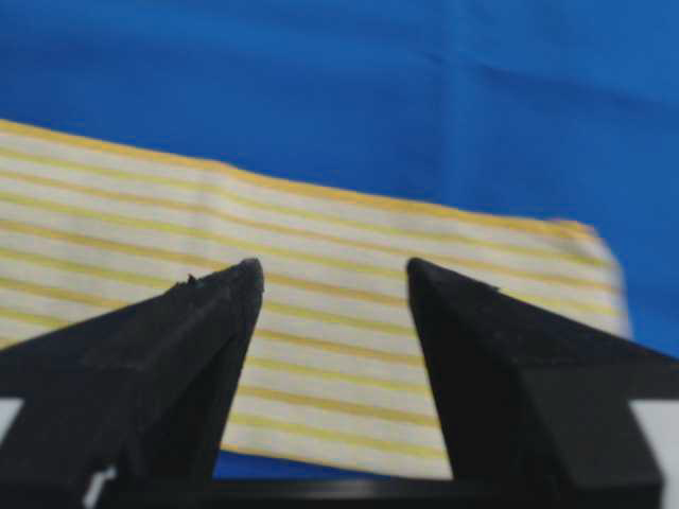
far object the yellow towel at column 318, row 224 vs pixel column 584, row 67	Pixel column 584, row 67.
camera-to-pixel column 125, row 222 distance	31.3 centimeters.
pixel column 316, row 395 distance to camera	28.9 centimeters.
